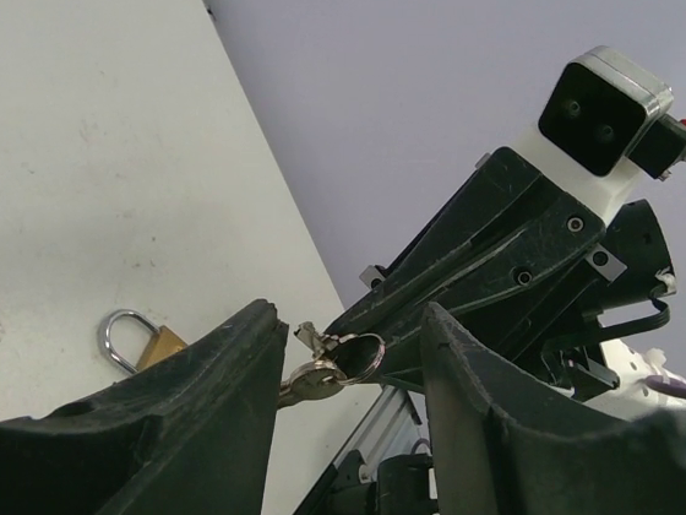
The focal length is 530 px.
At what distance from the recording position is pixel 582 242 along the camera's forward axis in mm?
210

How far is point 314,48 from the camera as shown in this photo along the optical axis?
33.14 inches

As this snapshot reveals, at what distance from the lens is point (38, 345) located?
0.427 meters

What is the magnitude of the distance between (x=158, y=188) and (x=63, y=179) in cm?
11.5

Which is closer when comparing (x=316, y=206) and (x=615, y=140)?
(x=615, y=140)

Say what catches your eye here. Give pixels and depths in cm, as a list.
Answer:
- key (315,379): 16.4 cm

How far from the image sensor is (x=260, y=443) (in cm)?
11.9

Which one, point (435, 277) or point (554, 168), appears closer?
point (435, 277)

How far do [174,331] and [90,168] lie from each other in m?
0.182

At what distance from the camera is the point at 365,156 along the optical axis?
2.777 ft

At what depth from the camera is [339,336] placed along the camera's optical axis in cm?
17.7

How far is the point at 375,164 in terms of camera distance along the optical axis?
0.842m

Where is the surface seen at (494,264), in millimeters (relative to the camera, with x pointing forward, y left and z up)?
(203, -59, -3)

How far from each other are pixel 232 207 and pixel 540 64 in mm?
468

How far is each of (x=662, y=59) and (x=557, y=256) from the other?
627mm

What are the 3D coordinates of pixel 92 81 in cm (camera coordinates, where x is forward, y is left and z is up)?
(57.7, 26.9, 18.9)

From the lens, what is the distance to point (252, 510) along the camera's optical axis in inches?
4.49

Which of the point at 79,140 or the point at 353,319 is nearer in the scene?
the point at 353,319
